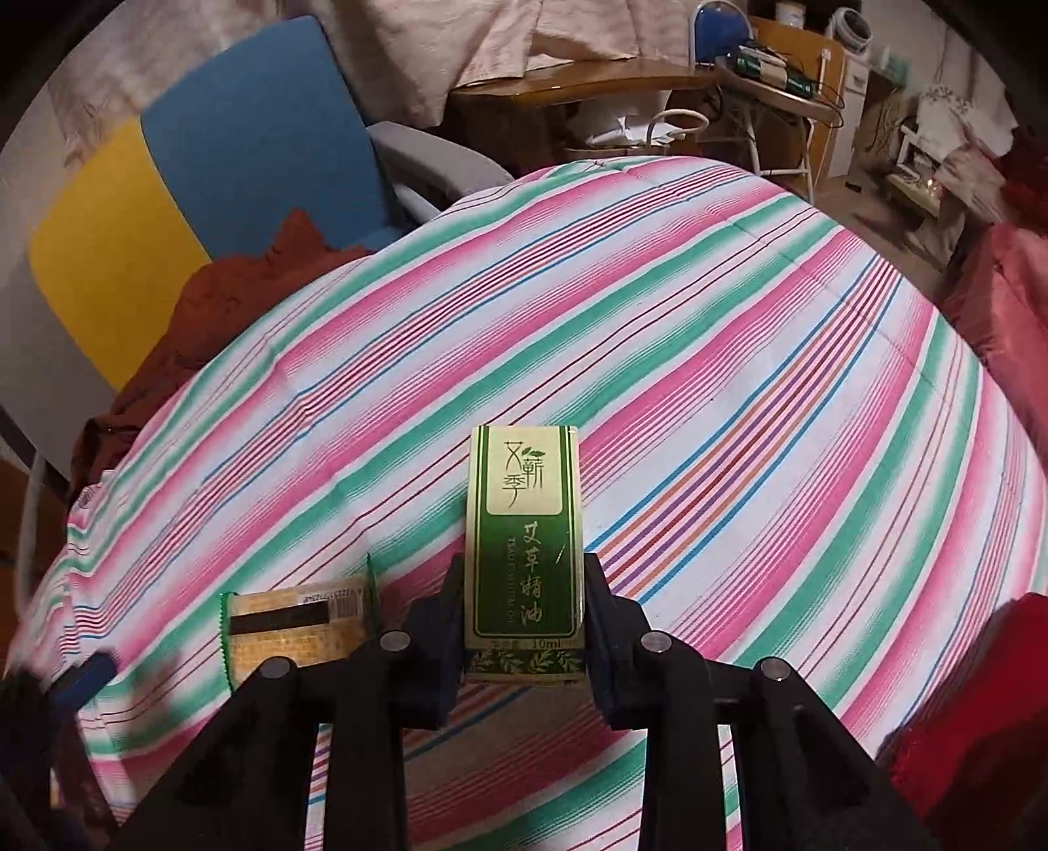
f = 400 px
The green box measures 1.2 inches across.
